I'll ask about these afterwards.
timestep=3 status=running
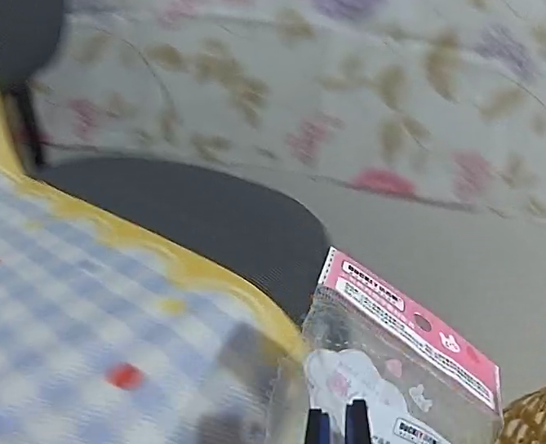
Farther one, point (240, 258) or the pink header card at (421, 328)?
point (240, 258)
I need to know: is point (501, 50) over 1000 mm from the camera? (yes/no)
no
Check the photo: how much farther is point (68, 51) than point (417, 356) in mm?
440 mm
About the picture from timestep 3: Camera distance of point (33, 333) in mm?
245 mm
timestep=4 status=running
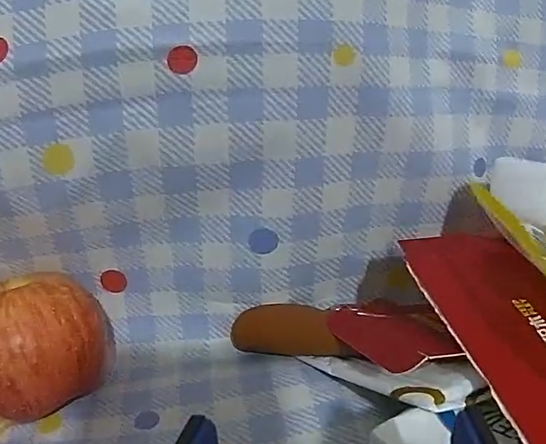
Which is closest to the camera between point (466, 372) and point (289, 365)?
point (466, 372)
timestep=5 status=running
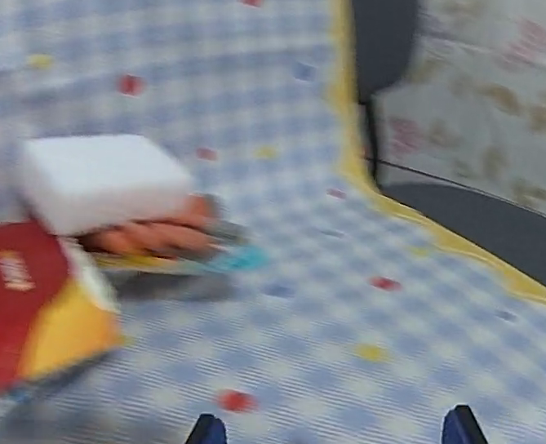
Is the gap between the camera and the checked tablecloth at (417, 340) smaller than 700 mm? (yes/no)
yes
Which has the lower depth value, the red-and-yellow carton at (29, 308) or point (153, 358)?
the red-and-yellow carton at (29, 308)
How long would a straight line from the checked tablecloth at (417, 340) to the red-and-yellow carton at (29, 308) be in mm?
211 mm
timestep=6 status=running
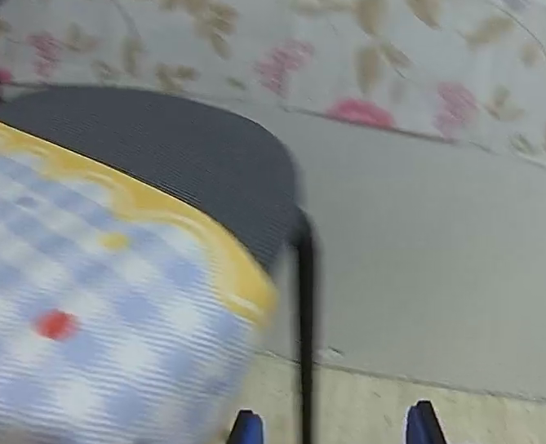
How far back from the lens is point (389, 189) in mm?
603 mm
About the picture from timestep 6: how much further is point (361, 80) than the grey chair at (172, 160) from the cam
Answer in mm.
231 mm
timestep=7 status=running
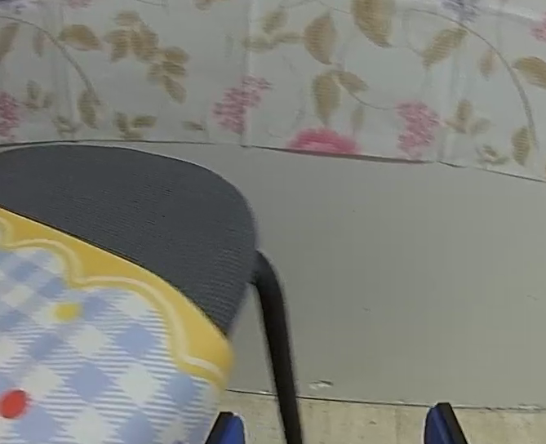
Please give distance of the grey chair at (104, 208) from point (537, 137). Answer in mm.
464 mm
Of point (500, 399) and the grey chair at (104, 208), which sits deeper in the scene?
point (500, 399)
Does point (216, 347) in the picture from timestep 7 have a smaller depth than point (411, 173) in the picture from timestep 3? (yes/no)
yes
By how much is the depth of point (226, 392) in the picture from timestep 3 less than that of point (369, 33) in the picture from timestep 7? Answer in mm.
259 mm
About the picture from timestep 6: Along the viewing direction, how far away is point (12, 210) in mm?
261 mm
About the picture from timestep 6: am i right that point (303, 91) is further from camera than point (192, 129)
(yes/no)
yes
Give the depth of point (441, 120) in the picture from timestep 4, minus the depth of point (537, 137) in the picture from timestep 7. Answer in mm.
-261 mm
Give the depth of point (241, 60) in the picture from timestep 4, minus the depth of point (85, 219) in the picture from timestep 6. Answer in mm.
-39 mm
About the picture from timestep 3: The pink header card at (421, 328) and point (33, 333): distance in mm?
197 mm
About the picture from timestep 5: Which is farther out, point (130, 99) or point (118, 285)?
point (130, 99)
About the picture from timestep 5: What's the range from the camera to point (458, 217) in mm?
428 mm
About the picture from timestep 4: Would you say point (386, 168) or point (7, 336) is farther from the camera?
point (386, 168)
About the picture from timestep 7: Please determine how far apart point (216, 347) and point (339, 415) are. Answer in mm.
574 mm
